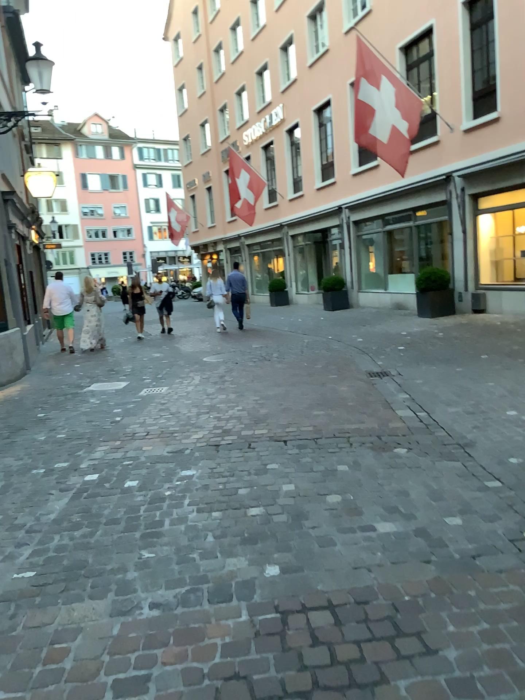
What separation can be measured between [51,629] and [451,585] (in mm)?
1603

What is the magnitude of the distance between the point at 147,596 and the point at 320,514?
106cm

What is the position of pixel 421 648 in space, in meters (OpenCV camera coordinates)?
(0.55, 1.04, 1.99)

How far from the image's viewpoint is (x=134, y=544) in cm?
294

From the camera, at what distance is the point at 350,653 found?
199cm

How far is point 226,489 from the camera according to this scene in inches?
141

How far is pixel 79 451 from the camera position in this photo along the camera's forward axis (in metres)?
4.72

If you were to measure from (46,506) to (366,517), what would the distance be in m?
1.96

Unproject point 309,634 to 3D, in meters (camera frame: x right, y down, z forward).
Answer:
(0.17, 1.06, 2.11)

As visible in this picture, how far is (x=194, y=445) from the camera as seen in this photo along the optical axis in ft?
15.1

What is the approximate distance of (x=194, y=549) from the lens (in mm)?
2828

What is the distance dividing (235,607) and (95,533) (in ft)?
3.68

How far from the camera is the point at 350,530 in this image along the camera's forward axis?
2.92 metres

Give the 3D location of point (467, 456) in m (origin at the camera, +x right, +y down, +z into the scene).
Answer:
(1.37, 0.76, 3.87)

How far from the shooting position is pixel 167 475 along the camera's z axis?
12.9 feet

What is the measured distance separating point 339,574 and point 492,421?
259 cm

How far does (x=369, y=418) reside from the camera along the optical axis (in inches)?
196
